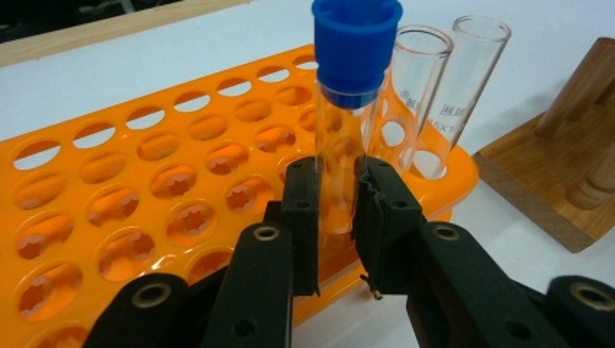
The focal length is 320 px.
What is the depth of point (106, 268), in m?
0.102
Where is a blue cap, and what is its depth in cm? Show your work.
Pixel: (357, 42)
Opposite edges: (316, 54), (390, 54)
Size in pixels = 390 - 316 = 74 px
True size ≈ 1.2 cm
Depth = focal length × true size / size in pixels = 320 × 1.2 / 74 = 5.2 cm
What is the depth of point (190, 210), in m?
0.116
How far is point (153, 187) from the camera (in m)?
0.122
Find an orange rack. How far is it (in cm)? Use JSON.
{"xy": [139, 183], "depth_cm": 12.2}
